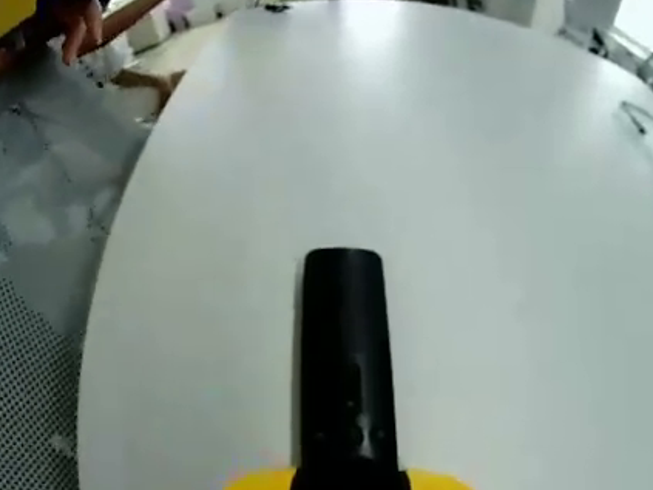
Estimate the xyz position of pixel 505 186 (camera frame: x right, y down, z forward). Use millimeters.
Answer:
(120, -45, 198)

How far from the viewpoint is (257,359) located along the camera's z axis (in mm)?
137

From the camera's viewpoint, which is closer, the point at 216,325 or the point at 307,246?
the point at 216,325

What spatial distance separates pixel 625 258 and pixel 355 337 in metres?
0.21

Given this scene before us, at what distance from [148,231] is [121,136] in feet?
0.39

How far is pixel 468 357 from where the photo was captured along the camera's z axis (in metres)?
0.13

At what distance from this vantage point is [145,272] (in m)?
0.17

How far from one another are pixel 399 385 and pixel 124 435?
0.14 meters

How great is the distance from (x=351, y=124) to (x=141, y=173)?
16.4 cm

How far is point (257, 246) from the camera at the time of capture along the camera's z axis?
0.17 m

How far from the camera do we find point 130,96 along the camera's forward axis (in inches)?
31.49

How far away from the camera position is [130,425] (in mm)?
119

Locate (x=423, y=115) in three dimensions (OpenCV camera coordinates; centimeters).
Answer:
(7.6, -11.0, 24.7)

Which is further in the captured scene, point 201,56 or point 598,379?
point 201,56

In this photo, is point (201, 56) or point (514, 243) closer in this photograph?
point (514, 243)

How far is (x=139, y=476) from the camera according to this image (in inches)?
4.11

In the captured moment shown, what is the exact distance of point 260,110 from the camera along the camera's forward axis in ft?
0.85

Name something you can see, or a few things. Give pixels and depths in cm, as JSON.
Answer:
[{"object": "long black plastic remote control", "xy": [345, 377], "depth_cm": 10.9}, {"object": "white bench", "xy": [547, 224], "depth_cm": 17.9}]
